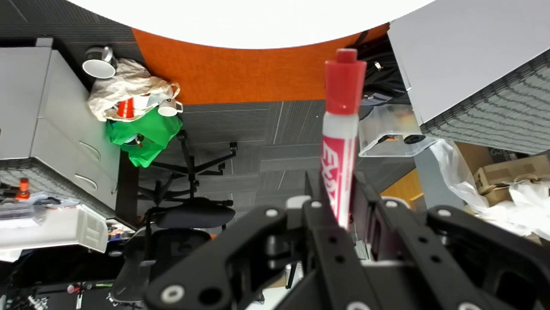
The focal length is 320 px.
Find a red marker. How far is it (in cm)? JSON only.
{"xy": [344, 69], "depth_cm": 13.7}
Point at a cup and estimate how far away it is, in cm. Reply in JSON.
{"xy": [170, 106], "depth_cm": 169.3}
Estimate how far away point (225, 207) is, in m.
2.273
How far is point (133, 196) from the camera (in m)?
2.189
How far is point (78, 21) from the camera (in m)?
1.206
